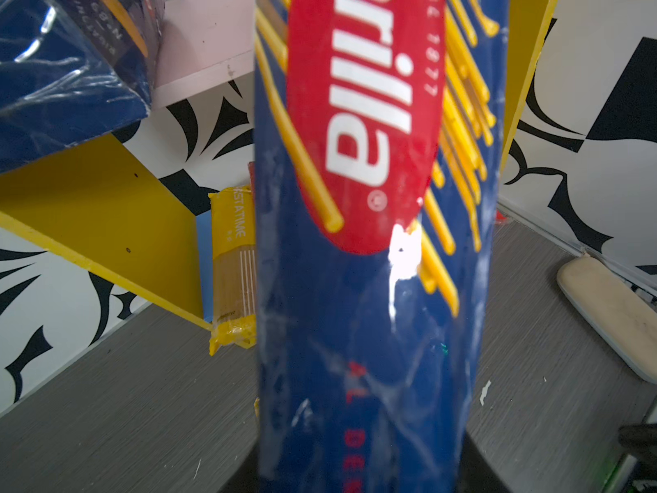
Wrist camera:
A string stretched from the spot at pixel (389, 384) to the spot at pixel (631, 312) would measure 0.51 m.
From the viewpoint of this photo, the spot at pixel (389, 384) is 0.05 m away.
When the spot at pixel (549, 247) and the spot at pixel (53, 86) are compared by camera distance, the farther is the spot at pixel (549, 247).
The spot at pixel (500, 433) has a depth from the camera of 0.36 m.
The spot at pixel (614, 88) and the spot at pixel (53, 86) sit about 0.55 m from each other.
Between the spot at pixel (166, 83) and the spot at pixel (631, 312), the lens is nearest to the spot at pixel (166, 83).
Looking through the camera, the spot at pixel (614, 88) is about 0.31 m away.
